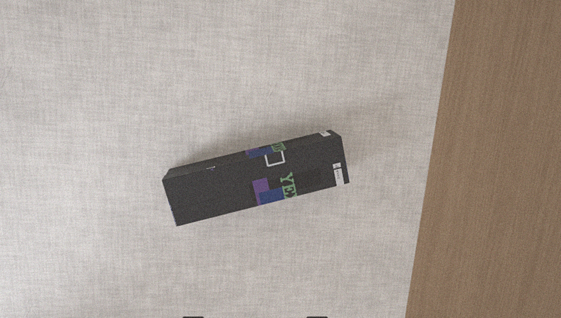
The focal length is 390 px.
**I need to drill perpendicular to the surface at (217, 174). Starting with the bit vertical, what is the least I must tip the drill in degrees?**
0

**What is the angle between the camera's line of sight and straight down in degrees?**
15

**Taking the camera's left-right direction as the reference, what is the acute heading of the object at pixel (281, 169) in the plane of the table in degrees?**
12

